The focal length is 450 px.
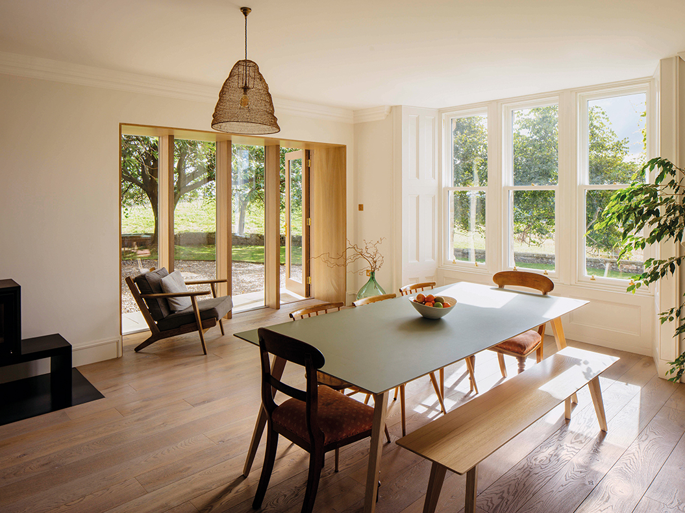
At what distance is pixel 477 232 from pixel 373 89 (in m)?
2.25

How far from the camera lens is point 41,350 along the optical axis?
3504mm

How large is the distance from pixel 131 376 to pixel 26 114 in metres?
2.41

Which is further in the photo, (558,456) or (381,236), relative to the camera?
(381,236)

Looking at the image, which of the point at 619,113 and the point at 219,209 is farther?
the point at 219,209

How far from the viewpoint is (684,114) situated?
12.3 ft

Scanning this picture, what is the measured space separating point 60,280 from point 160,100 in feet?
6.57

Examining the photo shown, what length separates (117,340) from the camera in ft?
14.5

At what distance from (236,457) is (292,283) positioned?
4607mm

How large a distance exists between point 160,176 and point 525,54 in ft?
13.5

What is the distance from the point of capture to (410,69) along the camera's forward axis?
4187 millimetres

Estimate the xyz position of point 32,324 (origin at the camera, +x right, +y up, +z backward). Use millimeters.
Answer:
(-2704, -594, -3938)

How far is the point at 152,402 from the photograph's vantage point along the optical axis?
3433 mm

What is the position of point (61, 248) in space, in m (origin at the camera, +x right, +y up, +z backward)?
(-2.54, 0.07, -4.08)

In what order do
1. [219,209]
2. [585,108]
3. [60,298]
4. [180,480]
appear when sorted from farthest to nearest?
[219,209], [585,108], [60,298], [180,480]

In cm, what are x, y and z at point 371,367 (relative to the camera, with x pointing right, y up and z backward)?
(13, -50, -204)

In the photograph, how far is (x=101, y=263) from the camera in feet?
14.1

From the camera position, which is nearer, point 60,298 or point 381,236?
point 60,298

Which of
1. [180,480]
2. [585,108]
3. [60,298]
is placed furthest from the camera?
[585,108]

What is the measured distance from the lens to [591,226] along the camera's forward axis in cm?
486

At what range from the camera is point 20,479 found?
247 centimetres

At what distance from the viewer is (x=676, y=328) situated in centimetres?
347

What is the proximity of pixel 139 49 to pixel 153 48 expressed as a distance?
124mm
